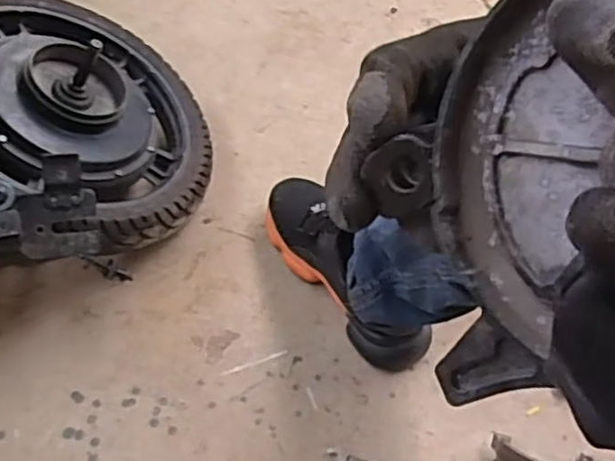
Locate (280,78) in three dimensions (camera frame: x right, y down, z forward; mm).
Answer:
(-42, -238, 1084)

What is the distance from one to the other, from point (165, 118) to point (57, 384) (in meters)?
0.38

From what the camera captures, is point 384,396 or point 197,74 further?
point 197,74

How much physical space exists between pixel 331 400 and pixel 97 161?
0.37 m

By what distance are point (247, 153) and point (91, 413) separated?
413 mm

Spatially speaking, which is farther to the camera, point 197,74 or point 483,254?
point 197,74

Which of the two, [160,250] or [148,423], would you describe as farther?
[160,250]

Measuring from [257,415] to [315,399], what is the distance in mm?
63

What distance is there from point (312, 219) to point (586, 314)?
0.63 meters

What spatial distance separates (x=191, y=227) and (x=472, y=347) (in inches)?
26.97

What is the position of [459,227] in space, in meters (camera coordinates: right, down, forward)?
(0.050, -0.001, 0.230)

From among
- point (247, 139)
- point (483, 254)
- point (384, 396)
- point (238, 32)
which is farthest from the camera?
point (238, 32)

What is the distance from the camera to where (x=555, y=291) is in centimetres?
21.1

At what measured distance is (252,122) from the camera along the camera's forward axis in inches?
39.89

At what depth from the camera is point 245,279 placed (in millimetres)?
827

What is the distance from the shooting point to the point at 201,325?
78.8 cm

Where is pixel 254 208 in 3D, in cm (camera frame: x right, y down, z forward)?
(-6.9, -2.8, 90.6)

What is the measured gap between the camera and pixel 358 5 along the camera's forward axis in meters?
1.23

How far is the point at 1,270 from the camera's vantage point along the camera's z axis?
0.82 meters

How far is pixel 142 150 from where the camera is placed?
825mm

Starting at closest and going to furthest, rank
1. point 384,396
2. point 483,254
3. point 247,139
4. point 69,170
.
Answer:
point 483,254, point 69,170, point 384,396, point 247,139

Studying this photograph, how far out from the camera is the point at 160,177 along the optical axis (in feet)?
2.82

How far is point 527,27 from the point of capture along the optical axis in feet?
0.69
